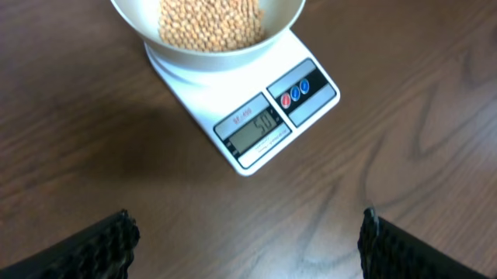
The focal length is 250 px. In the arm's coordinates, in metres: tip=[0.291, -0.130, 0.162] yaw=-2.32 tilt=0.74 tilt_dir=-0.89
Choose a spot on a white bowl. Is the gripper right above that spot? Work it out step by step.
White bowl: pixel (228, 58)
Spot straight below the gripper: (228, 217)
Error right in the picture: about -0.008 m
Error up in the picture: about 0.120 m
Picture right, in the arm's axes = (cos(yaw), sin(yaw)) = (cos(-2.32), sin(-2.32)) = (-0.681, -0.732)
Picture up, in the arm's axes = (-sin(yaw), cos(yaw)) = (0.732, -0.681)
Move = error right * picture right + error up * picture up = -0.008 * (-0.681, -0.732) + 0.120 * (0.732, -0.681) = (0.093, -0.076) m
Target = tip + move = (0.291, -0.130) + (0.093, -0.076) = (0.384, -0.206) m
Length of the move = sqrt(0.093^2 + (-0.076)^2) = 0.120 m
Lined up (within 0.02 m)? 0.120 >= 0.02, so no
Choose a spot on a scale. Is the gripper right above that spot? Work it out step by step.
Scale: pixel (254, 104)
Spot straight below the gripper: (228, 217)
Error right in the picture: about 0.023 m
Error up in the picture: about 0.116 m
Picture right, in the arm's axes = (cos(yaw), sin(yaw)) = (cos(-2.32), sin(-2.32)) = (-0.681, -0.732)
Picture up, in the arm's axes = (-sin(yaw), cos(yaw)) = (0.732, -0.681)
Move = error right * picture right + error up * picture up = 0.023 * (-0.681, -0.732) + 0.116 * (0.732, -0.681) = (0.069, -0.096) m
Target = tip + move = (0.291, -0.130) + (0.069, -0.096) = (0.360, -0.226) m
Length of the move = sqrt(0.069^2 + (-0.096)^2) = 0.118 m
Lined up (within 0.02 m)? 0.118 >= 0.02, so no
